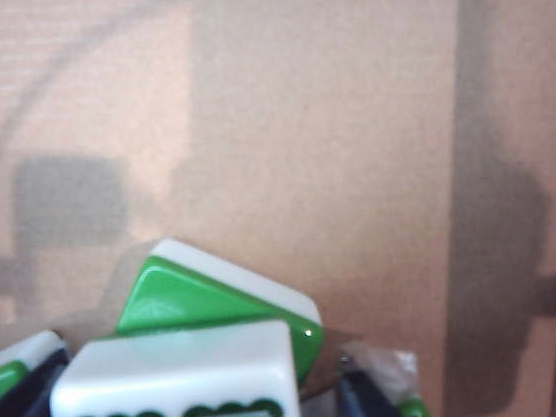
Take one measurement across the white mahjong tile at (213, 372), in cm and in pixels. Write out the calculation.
Real size ≈ 4.3 cm
Edge pixels: (63, 372), (295, 372)
Size in pixels = 295 - 63 = 232 px
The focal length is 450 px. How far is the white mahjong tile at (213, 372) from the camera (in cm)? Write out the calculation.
Depth = focal length × real size / size in pixels = 450 × 4.3 / 232 = 8.3 cm
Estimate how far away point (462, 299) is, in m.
0.119
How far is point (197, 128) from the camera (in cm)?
11.5
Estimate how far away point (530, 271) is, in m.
0.117
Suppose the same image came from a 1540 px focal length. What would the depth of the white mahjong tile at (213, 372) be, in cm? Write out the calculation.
Depth = focal length × real size / size in pixels = 1540 × 4.3 / 232 = 28.5 cm
